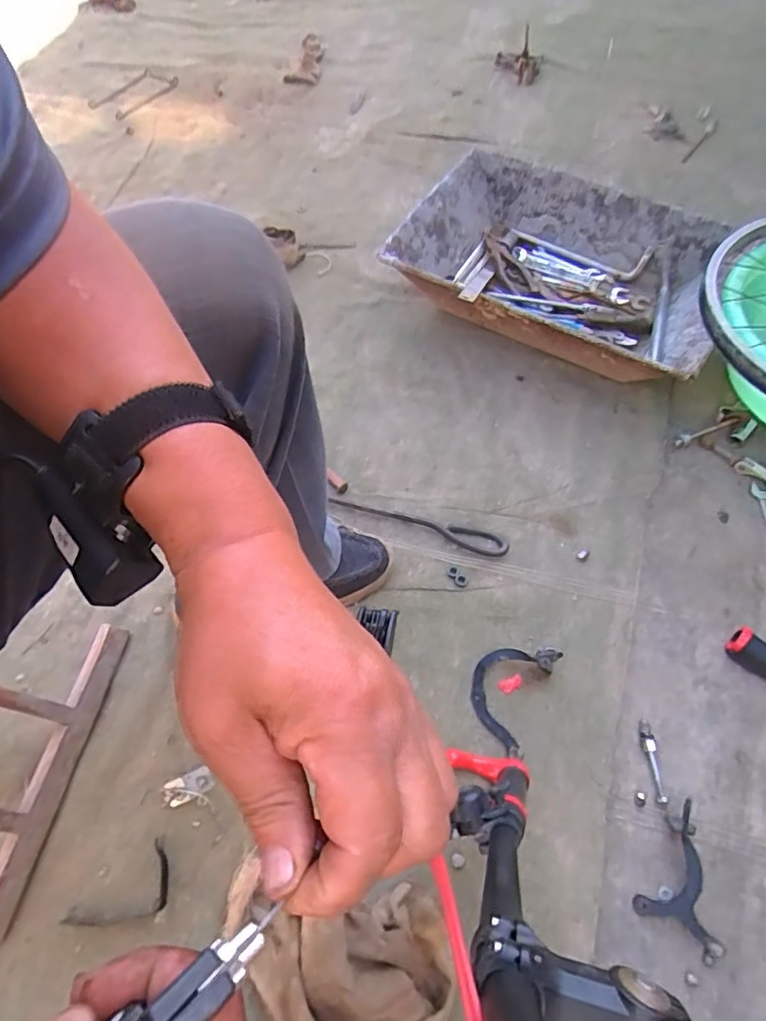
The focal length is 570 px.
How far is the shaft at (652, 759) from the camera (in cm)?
60.3
